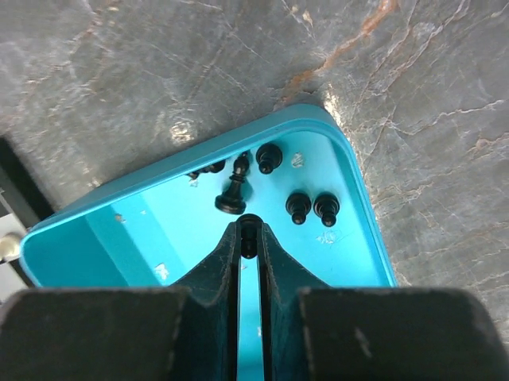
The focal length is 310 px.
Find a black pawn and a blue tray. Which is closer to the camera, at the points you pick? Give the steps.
Black pawn: pixel (297, 202), depth ≈ 18.8 cm
Blue tray: pixel (140, 230), depth ≈ 21.9 cm
Compare the depths: 18.8 < 21.9
Closer to the camera: black pawn
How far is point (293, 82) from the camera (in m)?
0.171
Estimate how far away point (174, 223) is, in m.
0.213
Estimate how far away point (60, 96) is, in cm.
19.1
